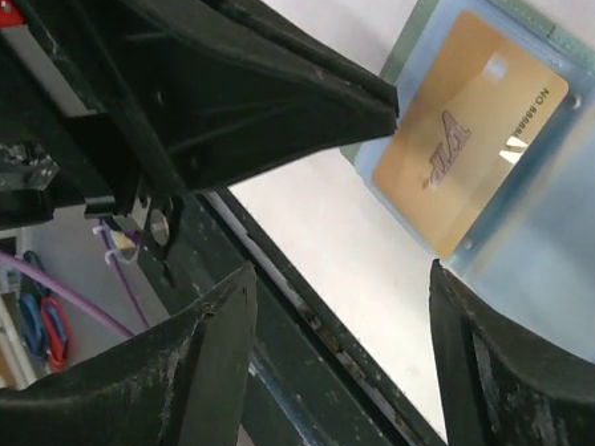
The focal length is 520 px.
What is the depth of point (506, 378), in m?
0.074
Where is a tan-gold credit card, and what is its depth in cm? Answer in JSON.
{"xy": [485, 98], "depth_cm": 19.4}
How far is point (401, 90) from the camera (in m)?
0.226
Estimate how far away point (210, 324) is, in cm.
10.3
